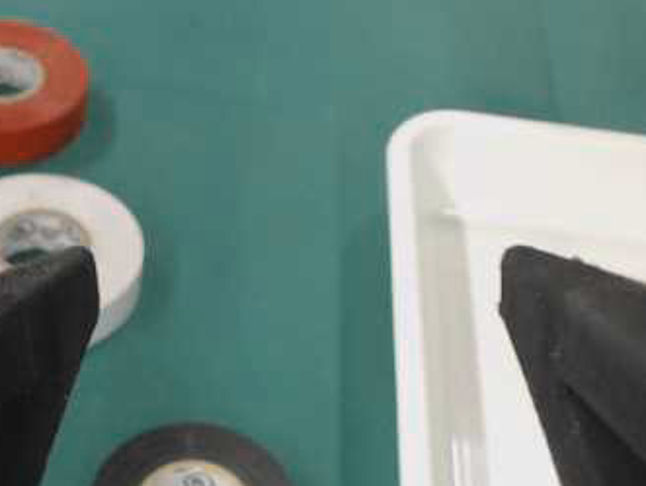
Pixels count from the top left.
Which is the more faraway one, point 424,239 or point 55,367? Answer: point 424,239
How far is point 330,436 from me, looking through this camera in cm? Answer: 44.3 cm
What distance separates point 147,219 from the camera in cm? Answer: 50.3 cm
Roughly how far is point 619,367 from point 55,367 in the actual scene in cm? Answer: 6.2 cm
